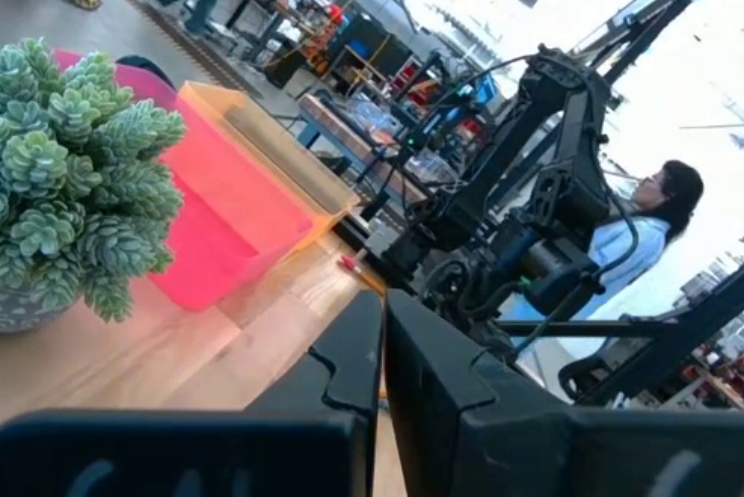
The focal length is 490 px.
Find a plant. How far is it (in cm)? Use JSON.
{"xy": [17, 182], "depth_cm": 18.0}
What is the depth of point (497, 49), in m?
4.455
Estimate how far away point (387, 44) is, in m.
4.734
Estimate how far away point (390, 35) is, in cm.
470.3
